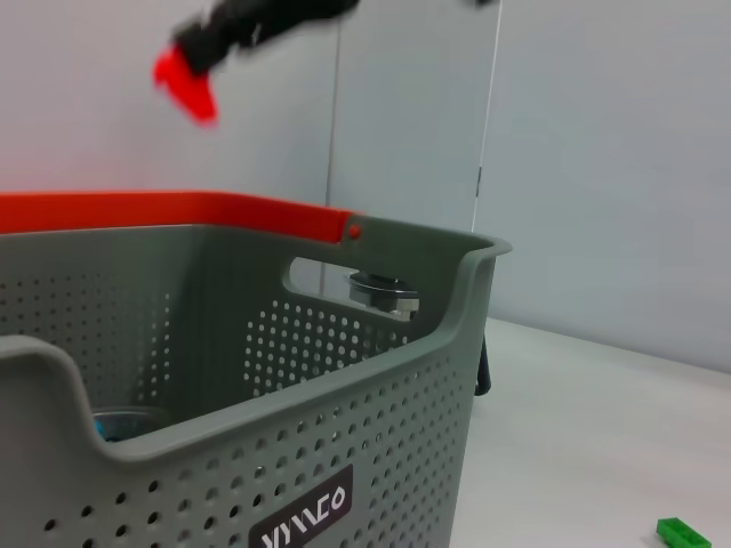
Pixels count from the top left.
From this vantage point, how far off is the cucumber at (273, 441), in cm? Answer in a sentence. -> I don't see a cucumber.
How far away does the bin at (342, 434) sit from the point where this was shot, in cm? Answer in a sentence. -> I'd estimate 27.0 cm.
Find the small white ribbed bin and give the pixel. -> I can't answer that: there isn't a small white ribbed bin in the photo.
